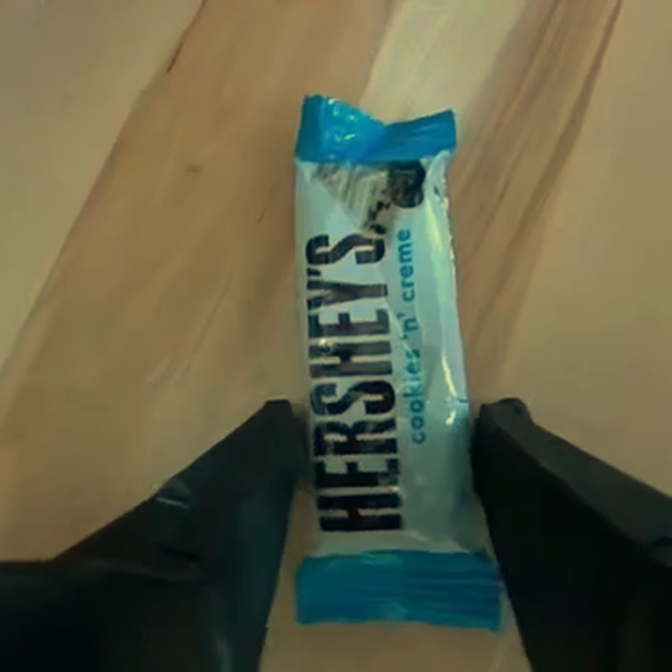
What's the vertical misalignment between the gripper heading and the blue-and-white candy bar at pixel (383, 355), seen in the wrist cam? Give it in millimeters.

20 mm up

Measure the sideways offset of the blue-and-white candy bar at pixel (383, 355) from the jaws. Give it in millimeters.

4 mm left

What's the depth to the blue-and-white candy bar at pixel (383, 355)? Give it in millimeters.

92 mm

